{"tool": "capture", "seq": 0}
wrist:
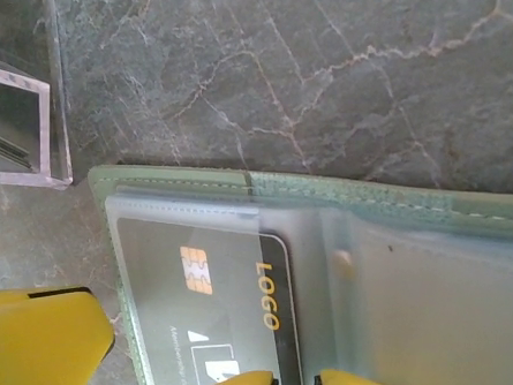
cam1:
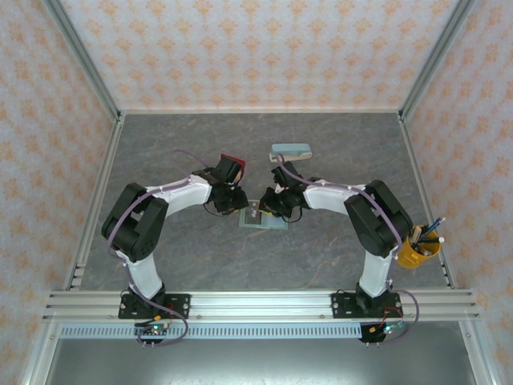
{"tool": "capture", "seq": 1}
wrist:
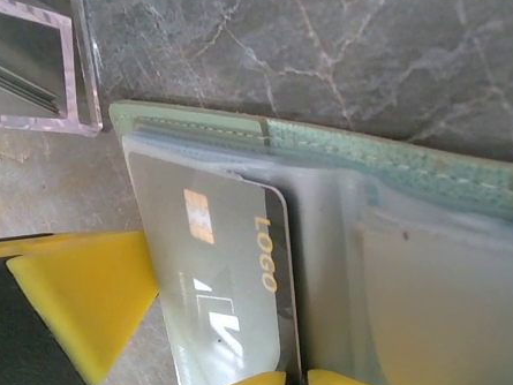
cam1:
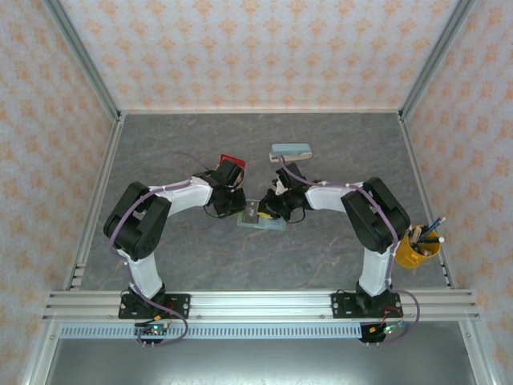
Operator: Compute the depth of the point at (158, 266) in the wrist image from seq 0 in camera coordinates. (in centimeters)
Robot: 11.4
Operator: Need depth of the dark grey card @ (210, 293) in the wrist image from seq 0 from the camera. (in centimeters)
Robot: 10.3
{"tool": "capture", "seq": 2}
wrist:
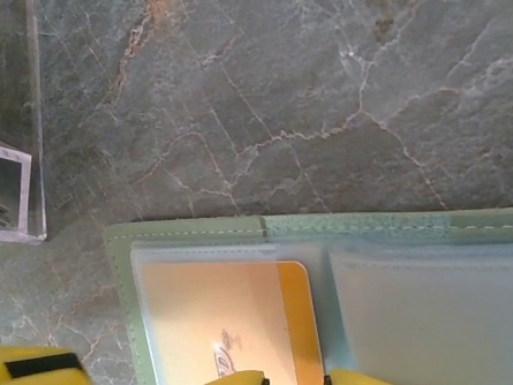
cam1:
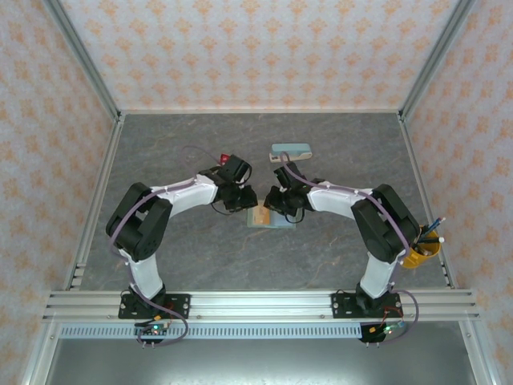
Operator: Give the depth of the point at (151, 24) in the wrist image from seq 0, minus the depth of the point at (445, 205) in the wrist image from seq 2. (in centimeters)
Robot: 2.1
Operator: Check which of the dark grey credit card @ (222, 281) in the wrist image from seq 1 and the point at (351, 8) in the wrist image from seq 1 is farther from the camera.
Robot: dark grey credit card @ (222, 281) in the wrist image from seq 1
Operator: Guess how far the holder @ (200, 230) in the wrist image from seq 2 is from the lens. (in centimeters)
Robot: 12.3
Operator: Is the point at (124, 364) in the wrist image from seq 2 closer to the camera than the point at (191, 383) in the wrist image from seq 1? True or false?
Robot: false
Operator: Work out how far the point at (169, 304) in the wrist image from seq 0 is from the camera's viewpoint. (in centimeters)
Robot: 11.5
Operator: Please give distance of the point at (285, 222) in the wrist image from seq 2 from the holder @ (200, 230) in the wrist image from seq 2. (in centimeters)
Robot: 2.8
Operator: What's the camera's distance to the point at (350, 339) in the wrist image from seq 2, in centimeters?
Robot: 9.4
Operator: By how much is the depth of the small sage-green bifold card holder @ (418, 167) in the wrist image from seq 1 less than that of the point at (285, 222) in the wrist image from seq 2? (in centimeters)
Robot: 4.5
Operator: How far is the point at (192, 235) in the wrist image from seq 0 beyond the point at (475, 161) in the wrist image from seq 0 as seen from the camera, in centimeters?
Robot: 3.6
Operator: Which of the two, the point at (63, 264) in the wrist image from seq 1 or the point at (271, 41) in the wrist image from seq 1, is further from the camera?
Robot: point at (63, 264) in the wrist image from seq 1
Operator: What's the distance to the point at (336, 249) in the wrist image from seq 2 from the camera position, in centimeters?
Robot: 9.6
